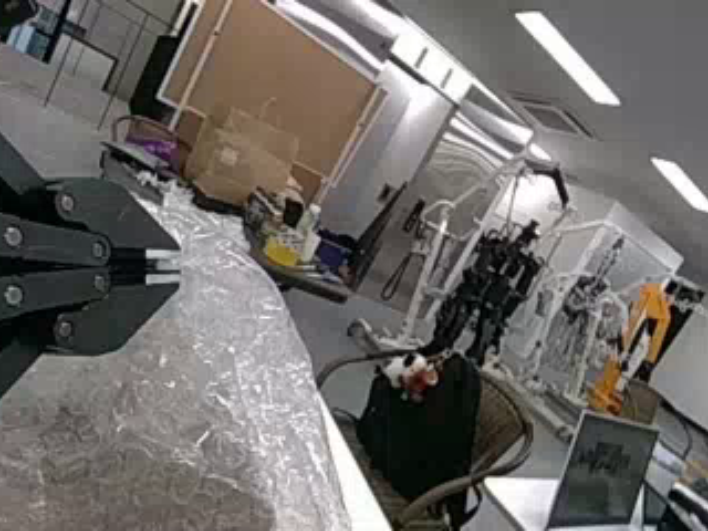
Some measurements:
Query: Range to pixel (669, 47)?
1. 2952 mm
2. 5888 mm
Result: 1
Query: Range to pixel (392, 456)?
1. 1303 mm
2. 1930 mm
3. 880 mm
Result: 1
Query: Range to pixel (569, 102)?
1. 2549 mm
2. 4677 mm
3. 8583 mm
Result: 2
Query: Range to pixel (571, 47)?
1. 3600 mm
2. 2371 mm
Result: 1
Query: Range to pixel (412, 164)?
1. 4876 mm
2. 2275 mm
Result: 1
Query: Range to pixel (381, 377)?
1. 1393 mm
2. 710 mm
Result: 1
